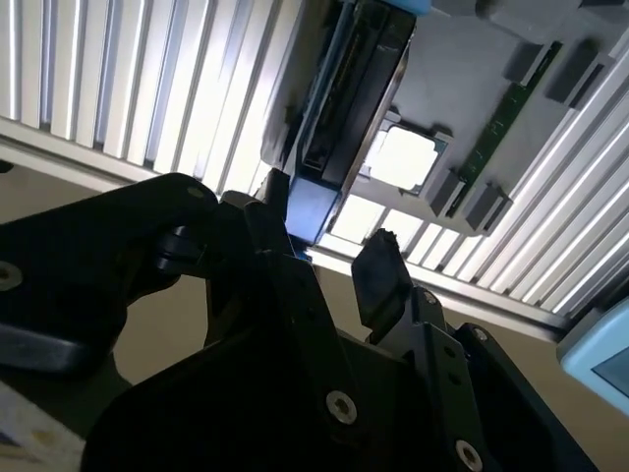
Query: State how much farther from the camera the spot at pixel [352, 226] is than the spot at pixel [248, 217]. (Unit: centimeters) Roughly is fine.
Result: by 23 centimeters
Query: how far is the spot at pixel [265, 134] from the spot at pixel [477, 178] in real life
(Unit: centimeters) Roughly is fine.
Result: Approximately 16 centimeters.
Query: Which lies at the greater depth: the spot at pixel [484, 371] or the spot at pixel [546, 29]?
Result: Probably the spot at pixel [546, 29].
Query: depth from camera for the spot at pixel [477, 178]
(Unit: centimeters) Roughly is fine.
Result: I'd say 28 centimeters.
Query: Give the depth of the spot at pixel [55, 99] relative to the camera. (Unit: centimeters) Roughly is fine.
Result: I'd say 29 centimeters.
